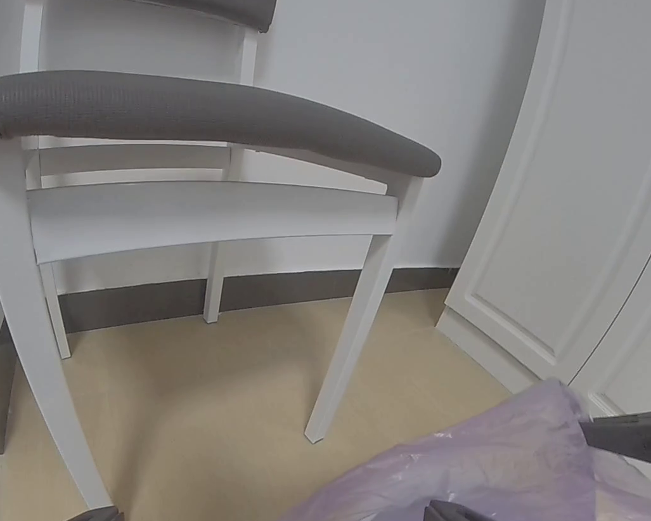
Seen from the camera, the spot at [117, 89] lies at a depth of 119 mm.
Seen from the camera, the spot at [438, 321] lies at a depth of 976 mm.
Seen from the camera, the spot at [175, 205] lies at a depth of 184 mm.
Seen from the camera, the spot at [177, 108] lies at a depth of 139 mm.
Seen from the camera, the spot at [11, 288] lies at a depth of 125 mm.
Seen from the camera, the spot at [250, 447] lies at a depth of 432 mm.
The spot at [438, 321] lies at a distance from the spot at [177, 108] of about 964 mm.
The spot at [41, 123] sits 101 mm from the camera.
